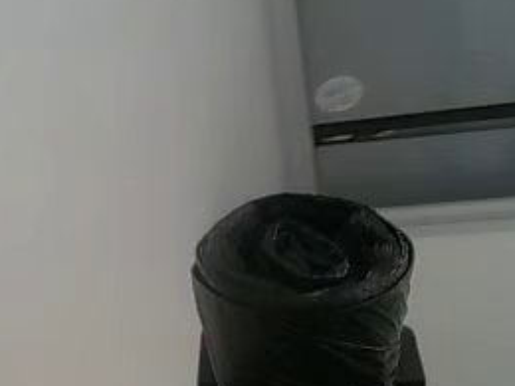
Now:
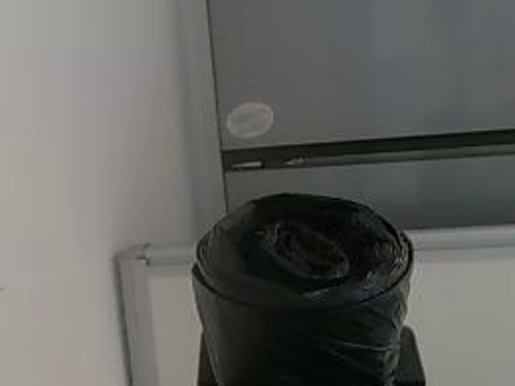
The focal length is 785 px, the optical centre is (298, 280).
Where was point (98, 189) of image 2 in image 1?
[195, 166]
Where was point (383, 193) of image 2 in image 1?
[473, 162]
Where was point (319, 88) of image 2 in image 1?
[407, 59]
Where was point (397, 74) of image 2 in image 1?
[485, 41]
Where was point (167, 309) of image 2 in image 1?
hidden
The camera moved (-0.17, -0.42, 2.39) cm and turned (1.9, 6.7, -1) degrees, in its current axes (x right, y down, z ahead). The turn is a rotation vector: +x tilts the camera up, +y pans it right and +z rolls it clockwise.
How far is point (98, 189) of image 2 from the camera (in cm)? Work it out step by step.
Same point in image 1: (195, 166)
Lens distortion: small
Corrected for the turn = (195, 166) rotated by (-1.9, -6.7, 1) degrees = (102, 188)
Disparity in x = 102 - 98 = 4 px, too small to triangulate
Depth: about 79.8 cm
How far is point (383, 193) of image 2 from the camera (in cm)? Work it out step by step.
Same point in image 1: (473, 162)
Lens distortion: small
Corrected for the turn = (473, 162) rotated by (-1.9, -6.7, 1) degrees = (380, 193)
Disparity in x = 380 - 383 = -3 px, too small to triangulate
Depth: about 103.3 cm
